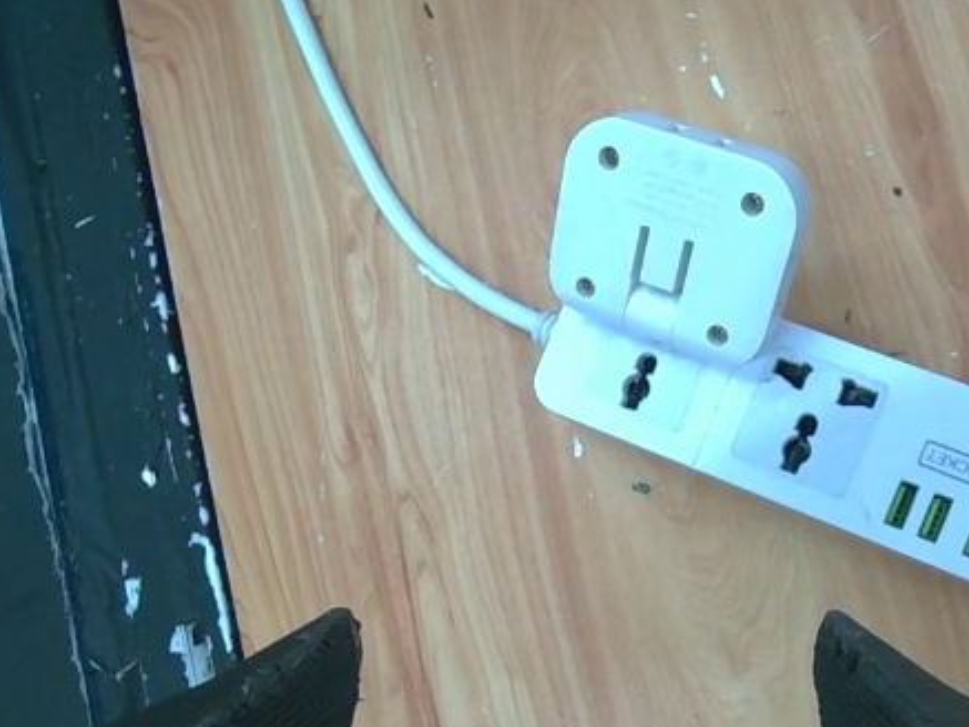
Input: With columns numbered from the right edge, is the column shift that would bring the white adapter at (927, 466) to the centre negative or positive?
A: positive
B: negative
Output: A
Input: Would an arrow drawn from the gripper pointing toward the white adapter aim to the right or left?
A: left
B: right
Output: B
